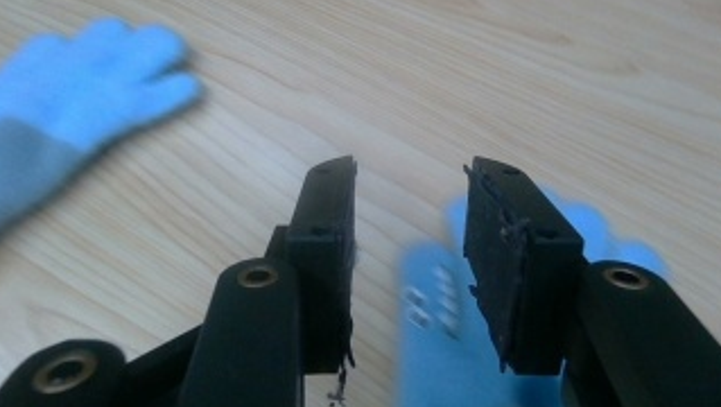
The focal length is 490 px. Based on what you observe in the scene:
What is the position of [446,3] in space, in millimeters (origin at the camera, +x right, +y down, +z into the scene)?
(43, -101, 241)

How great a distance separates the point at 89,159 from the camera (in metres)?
0.197

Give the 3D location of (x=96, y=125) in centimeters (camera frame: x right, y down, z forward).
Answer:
(-10.3, -3.0, 19.0)

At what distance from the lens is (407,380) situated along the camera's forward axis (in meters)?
0.150

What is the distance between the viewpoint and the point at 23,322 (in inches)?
6.60

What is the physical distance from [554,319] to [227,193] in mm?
142

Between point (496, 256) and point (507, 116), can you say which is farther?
point (507, 116)

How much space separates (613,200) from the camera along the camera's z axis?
0.189 metres

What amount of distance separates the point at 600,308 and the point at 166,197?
0.539ft

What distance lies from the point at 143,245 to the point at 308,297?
0.127m

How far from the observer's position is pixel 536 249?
0.073m

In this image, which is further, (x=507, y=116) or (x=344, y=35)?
(x=344, y=35)

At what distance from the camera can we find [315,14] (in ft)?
0.780

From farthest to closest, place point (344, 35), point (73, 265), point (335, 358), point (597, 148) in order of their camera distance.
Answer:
point (344, 35) > point (597, 148) > point (73, 265) > point (335, 358)

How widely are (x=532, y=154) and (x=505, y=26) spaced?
75mm

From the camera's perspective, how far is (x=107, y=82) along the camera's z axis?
0.201m

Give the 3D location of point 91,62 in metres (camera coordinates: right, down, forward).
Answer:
(-0.116, -0.061, 0.209)

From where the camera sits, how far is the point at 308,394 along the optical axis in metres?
0.157

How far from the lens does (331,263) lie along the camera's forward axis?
0.244 ft

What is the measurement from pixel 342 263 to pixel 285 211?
0.113 meters

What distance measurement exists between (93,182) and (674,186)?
229 millimetres

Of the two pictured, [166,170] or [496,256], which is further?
[166,170]

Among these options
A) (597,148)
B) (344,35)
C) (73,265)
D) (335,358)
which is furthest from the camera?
(344,35)
